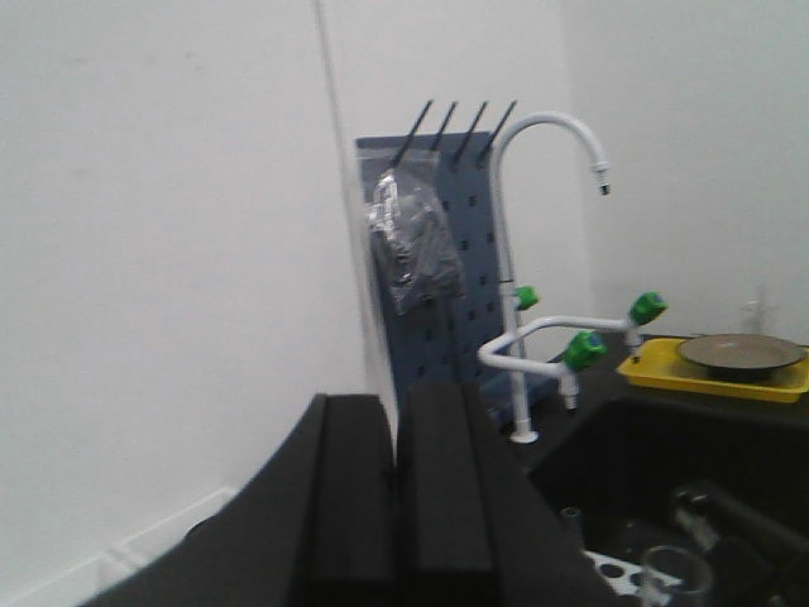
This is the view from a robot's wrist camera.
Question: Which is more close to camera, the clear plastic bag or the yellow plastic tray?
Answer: clear plastic bag

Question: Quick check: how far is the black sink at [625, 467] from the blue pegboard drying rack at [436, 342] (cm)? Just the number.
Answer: 47.6

